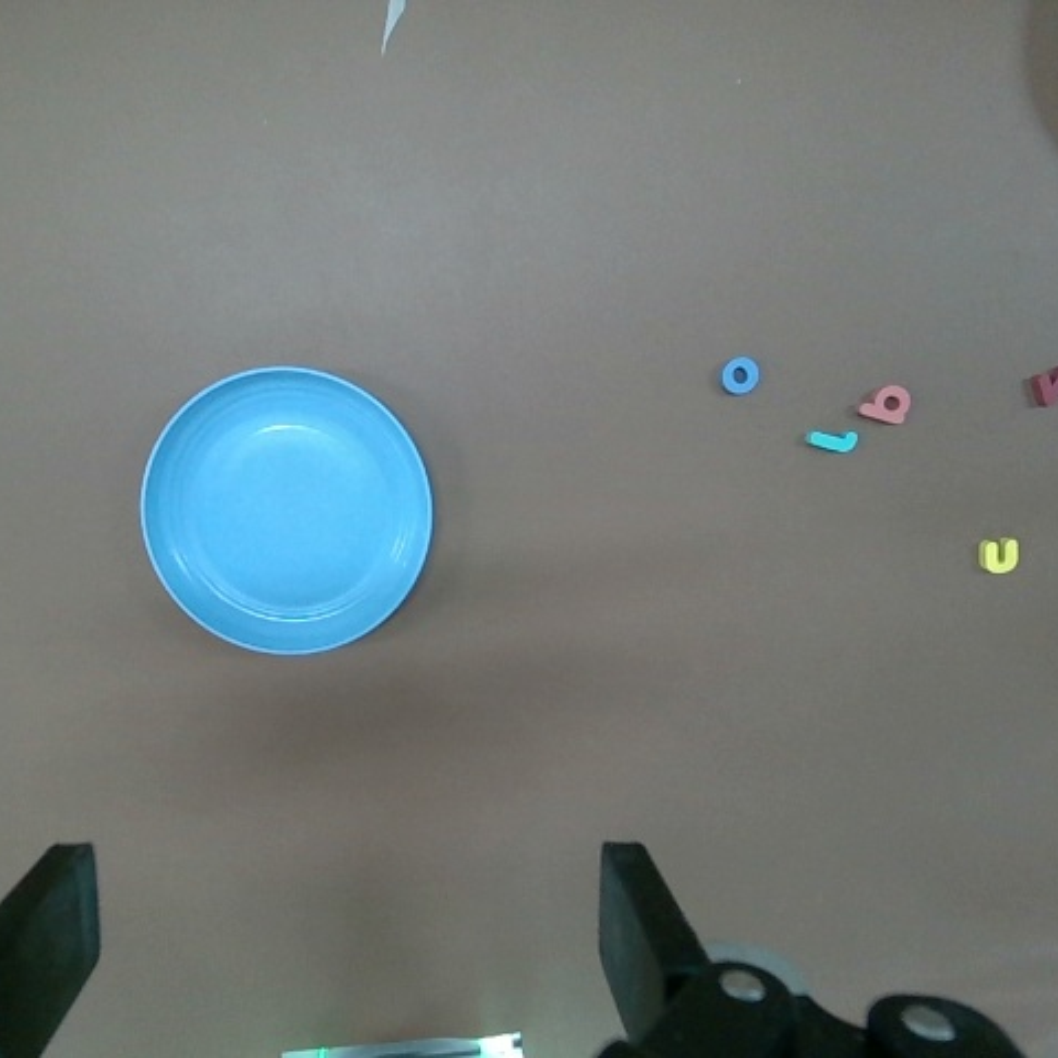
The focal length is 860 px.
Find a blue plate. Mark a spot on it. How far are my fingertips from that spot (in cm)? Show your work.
Where the fingertips would meet: pixel (352, 861), depth ~ 16.4 cm
Blue plate: pixel (287, 512), depth ~ 59.6 cm
Forward = object depth - fingertip depth = 59.6 - 16.4 = 43.2 cm
Right of the fingertips ~ -7.2 cm
Down from the fingertips ~ -8.0 cm
Distance = sqrt(forward**2 + right**2 + down**2) = sqrt(43.2**2 + (-7.2)**2 + (-8.0)**2) = 44.5 cm
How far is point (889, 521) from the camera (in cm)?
60.8
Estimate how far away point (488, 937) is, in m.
0.664
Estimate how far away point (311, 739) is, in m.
0.634
